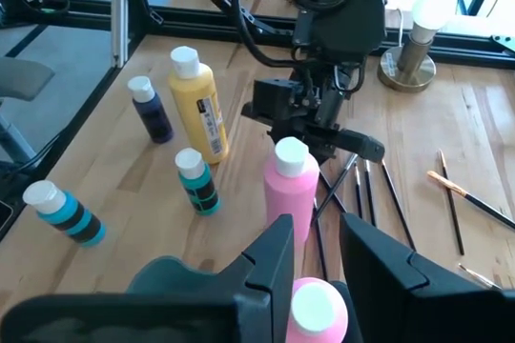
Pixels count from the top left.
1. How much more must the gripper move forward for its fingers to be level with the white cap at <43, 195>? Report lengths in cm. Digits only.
16.7
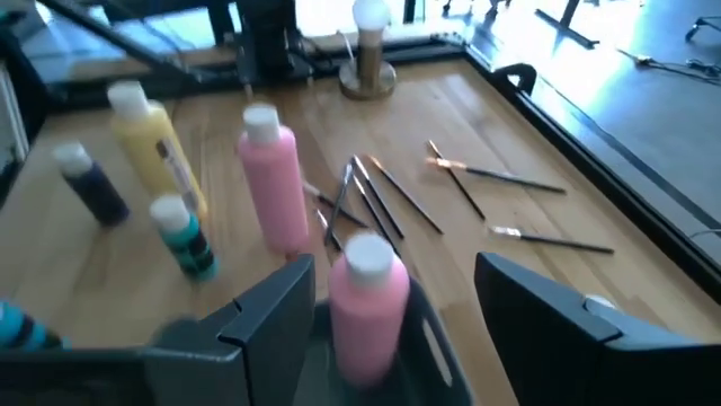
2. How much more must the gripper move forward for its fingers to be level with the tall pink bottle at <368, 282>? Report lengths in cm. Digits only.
7.5
